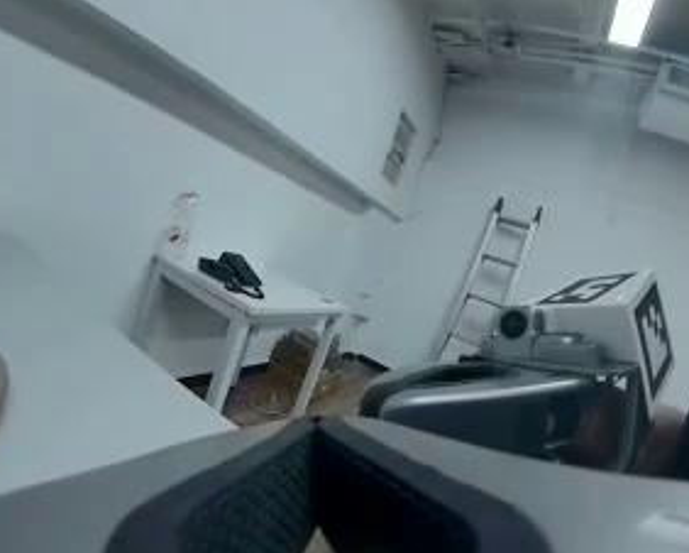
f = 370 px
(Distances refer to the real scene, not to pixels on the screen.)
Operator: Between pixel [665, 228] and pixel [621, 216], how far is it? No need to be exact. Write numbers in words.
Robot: forty centimetres
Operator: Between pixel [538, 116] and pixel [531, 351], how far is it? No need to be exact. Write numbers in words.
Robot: three hundred seventy centimetres
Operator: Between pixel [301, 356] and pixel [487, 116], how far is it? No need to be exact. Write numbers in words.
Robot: two hundred eighty-three centimetres
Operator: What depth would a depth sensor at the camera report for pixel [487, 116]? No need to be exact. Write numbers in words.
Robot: three hundred thirty centimetres
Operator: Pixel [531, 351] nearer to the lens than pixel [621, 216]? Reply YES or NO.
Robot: YES
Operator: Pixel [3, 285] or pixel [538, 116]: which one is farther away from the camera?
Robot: pixel [538, 116]
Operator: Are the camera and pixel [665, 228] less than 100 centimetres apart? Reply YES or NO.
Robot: NO
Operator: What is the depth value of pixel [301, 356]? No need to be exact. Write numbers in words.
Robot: two hundred forty centimetres
